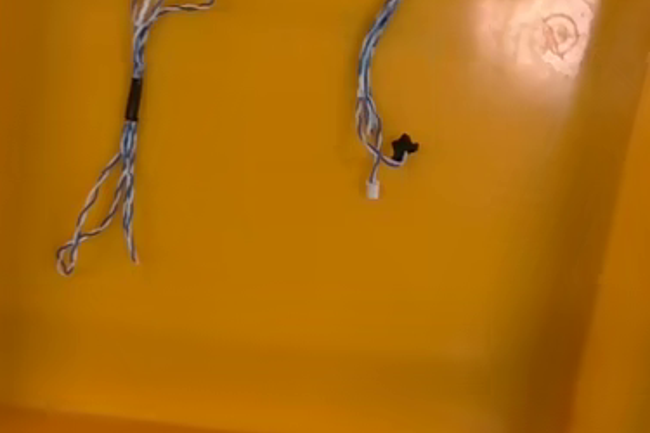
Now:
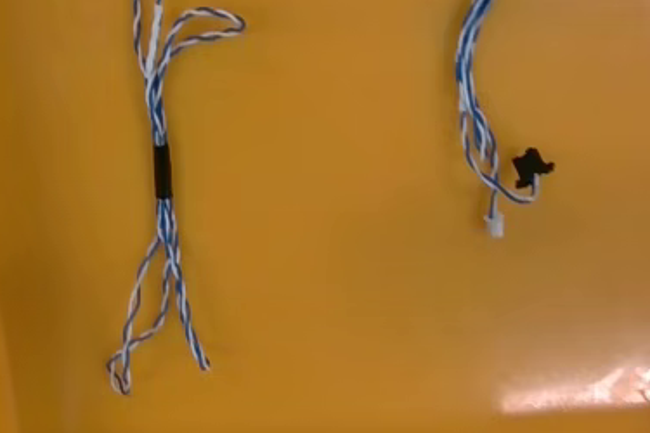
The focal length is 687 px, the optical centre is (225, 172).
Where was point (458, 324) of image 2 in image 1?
[336, 268]
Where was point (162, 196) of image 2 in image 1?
[129, 119]
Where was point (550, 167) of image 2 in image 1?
[416, 146]
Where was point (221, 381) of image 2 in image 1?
[145, 283]
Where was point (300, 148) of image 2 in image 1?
[238, 103]
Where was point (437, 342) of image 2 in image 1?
[319, 280]
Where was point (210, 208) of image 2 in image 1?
[164, 137]
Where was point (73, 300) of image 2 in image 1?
[43, 192]
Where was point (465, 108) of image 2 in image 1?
[361, 94]
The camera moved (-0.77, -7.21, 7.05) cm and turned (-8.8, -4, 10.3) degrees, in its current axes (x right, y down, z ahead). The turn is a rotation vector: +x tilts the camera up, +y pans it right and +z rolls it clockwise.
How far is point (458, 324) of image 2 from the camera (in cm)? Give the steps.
In image 1: (336, 268)
Lens distortion: small
With the camera's turn undone = (336, 268) rotated by (8.8, 4, -10.3) degrees = (391, 137)
Parallax in y = 137 - 324 = -187 px
Pixels from centre = 137 - 172 = -35 px
Depth = (focal length * move down - pixels from centre * move ahead) / parallax = (687 * (-7.21) - (-35) * 7.05) / (-187) = (-4953.27 - (-246.75)) / (-187) = -4706.52 / (-187) = 25.2 cm
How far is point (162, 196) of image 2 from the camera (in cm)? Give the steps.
In image 1: (129, 119)
Lens distortion: small
With the camera's turn undone = (129, 119) rotated by (8.8, 4, -10.3) degrees = (158, 26)
Parallax in y = 26 - 196 = -170 px
Pixels from centre = 26 - 172 = -146 px
Depth = (focal length * move down - pixels from centre * move ahead) / parallax = (687 * (-7.21) - (-146) * 7.05) / (-170) = (-4953.27 - (-1029.3)) / (-170) = -3923.97 / (-170) = 23.1 cm
